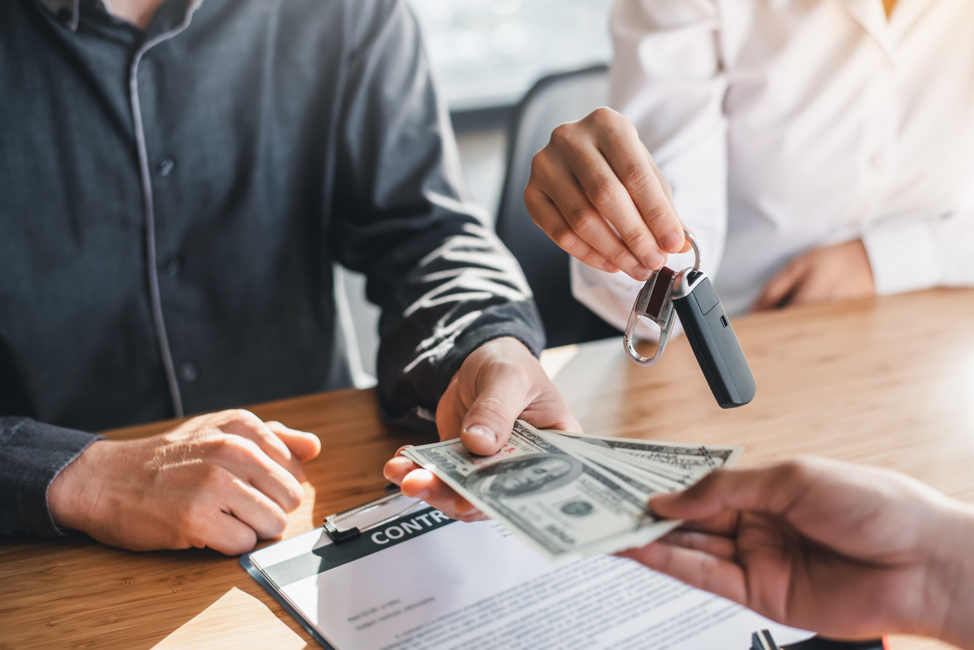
Determine the physical width of the metal key ring seen at x=662, y=328.
Looks like 28 millimeters.
real length of the hundred dollar bill seen at x=545, y=494?
Best guess, 144 millimeters.
What's the camera's distance to the metal key ring seen at x=662, y=328?
Close to 570 millimeters.
What would the metal key ring seen at x=662, y=328 measure tip to tip?
It comes to about 85 millimeters.
